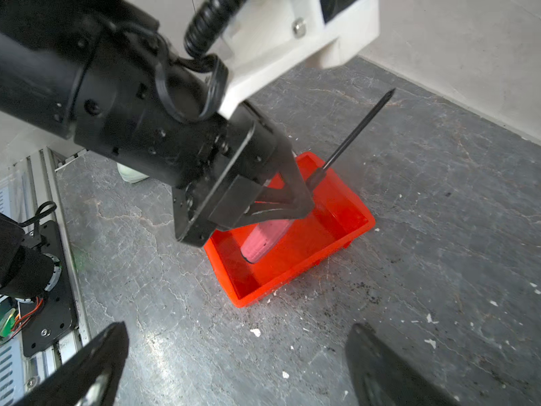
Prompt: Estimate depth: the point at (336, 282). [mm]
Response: 319 mm

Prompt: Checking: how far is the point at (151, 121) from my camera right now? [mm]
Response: 95 mm

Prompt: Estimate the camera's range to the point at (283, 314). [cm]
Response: 30.0 cm

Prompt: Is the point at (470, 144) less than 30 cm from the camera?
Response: nope

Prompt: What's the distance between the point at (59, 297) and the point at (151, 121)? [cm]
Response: 37.2 cm

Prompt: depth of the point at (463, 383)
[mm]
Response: 269 mm

